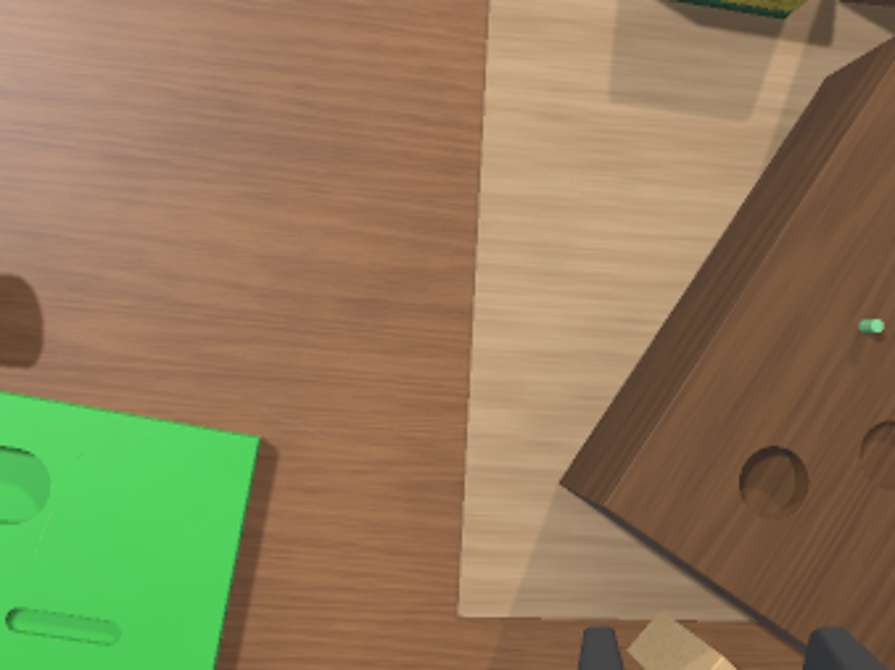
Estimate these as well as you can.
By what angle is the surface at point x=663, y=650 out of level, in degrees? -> 90 degrees
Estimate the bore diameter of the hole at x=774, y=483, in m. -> 0.024 m
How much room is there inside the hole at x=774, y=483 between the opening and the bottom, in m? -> 0.009 m
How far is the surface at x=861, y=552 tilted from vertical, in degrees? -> 90 degrees
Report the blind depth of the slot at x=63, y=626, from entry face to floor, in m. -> 0.003 m
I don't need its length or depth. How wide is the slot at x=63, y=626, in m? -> 0.009 m
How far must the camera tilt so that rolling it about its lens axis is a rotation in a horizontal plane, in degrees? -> 7 degrees
